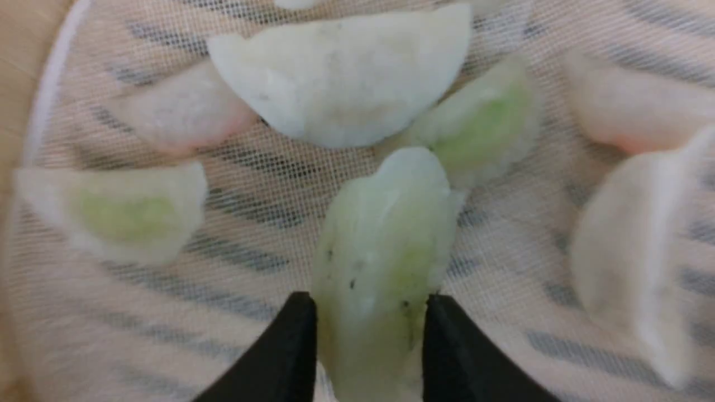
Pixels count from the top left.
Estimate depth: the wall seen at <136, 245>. Not visible.
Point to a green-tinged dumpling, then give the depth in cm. <386, 250>, 10.7 cm
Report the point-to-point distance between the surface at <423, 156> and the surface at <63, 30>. 9.5 cm.
